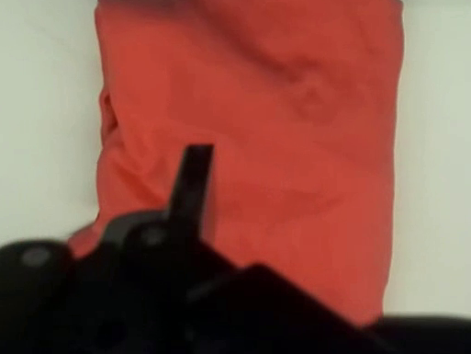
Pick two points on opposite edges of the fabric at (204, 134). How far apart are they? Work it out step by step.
True span ≈ 16.5 cm
Edges: (103, 124), (392, 154)
Span in the image = √((392 - 103)² + (154 - 124)²) = 291 px
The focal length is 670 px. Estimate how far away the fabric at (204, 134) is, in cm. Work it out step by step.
Depth = focal length · true span / span in the image = 670 · 16.5 / 291 = 38.0 cm
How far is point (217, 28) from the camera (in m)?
0.347
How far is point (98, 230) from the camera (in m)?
0.405
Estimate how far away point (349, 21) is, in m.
0.359
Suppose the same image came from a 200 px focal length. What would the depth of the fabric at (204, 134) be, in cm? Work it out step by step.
Depth = focal length · true span / span in the image = 200 · 16.5 / 291 = 11.3 cm
